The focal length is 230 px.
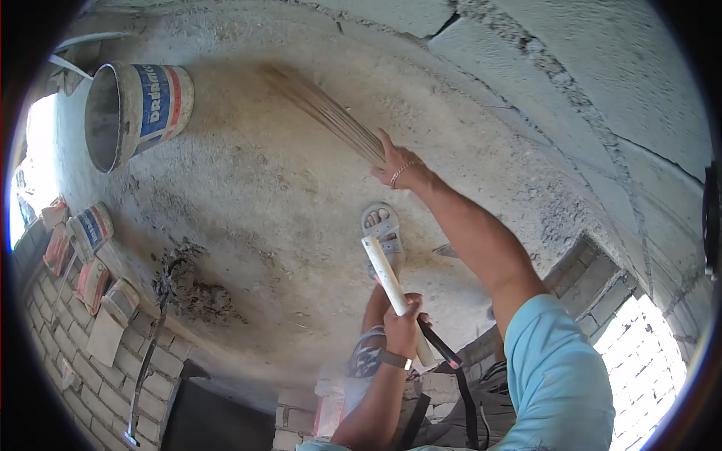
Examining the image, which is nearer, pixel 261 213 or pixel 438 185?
pixel 438 185

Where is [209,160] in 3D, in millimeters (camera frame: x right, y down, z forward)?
(-527, -200, 629)

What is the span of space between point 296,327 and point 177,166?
920 millimetres

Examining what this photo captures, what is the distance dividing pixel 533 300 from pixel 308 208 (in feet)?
2.129

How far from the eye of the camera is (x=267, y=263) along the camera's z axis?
32.86 inches

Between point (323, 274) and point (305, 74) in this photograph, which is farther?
point (323, 274)

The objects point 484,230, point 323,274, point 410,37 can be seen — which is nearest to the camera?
point 484,230

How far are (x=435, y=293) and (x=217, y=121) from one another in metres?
1.034

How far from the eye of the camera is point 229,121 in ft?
1.875

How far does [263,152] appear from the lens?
2.039ft

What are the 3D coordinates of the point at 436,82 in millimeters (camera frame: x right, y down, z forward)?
(183, -359, 508)

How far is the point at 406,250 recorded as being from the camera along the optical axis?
0.779m

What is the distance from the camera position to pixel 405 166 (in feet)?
1.345

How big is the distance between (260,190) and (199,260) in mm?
525

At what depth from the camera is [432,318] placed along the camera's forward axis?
97.5 centimetres

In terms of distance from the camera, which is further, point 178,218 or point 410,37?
point 178,218

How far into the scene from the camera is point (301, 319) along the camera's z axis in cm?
100.3

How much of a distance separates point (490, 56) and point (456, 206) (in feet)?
0.754

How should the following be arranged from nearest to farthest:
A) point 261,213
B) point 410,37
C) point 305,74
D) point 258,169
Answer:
point 410,37 → point 305,74 → point 258,169 → point 261,213

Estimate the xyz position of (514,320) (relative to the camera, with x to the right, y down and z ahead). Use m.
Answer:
(0.156, 0.107, 0.192)

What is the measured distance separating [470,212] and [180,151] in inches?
35.30

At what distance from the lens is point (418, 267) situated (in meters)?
0.822

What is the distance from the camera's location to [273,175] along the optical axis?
0.660 metres
